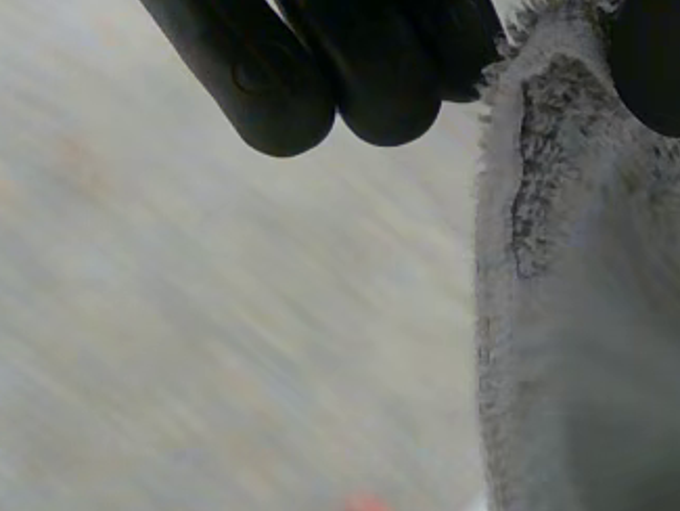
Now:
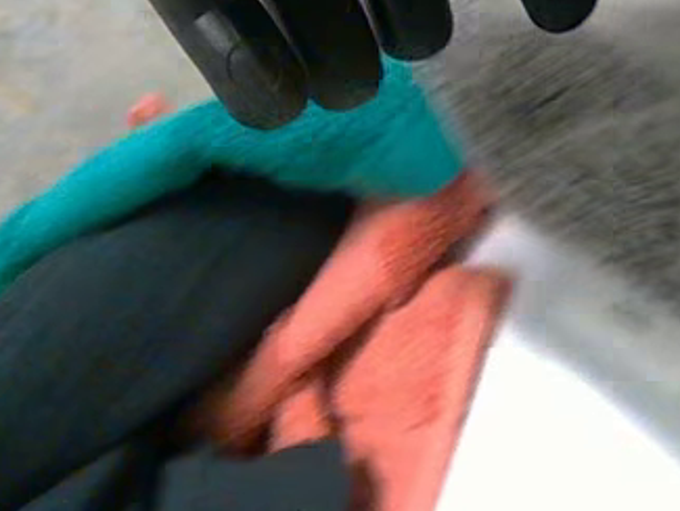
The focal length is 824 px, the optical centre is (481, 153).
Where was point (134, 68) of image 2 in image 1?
[365, 464]
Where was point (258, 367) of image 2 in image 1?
out of view
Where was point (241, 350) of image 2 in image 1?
out of view
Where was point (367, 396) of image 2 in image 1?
out of view
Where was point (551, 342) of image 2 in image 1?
out of view
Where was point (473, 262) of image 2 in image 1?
out of view
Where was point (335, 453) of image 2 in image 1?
out of view
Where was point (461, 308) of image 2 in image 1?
out of view
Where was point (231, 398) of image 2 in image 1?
out of view
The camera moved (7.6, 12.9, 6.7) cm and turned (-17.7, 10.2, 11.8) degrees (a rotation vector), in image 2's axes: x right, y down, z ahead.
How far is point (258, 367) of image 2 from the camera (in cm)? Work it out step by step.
Same point in image 1: out of view, so can't triangulate
Depth by eye ≈ 22.0 cm
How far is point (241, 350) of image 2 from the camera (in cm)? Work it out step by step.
Same point in image 1: out of view, so can't triangulate
Depth by eye ≈ 21.9 cm
